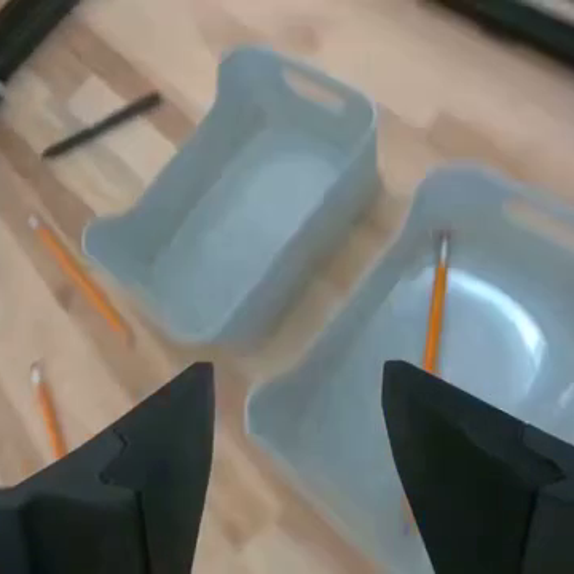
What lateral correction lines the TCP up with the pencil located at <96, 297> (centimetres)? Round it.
14 cm to the left

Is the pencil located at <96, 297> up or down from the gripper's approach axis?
down

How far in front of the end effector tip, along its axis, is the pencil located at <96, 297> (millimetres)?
324 mm

